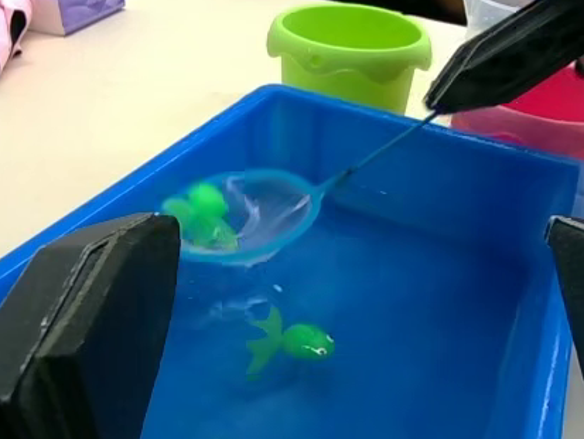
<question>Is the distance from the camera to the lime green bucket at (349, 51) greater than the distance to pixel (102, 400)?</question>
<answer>yes</answer>
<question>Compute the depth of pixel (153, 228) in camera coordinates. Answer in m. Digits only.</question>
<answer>0.084</answer>
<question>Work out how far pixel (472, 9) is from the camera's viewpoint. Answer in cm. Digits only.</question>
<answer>42.6</answer>
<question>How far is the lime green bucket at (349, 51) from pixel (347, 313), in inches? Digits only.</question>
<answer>6.6</answer>
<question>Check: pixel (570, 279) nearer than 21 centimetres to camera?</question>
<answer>yes</answer>
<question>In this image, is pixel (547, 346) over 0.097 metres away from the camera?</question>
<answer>yes</answer>
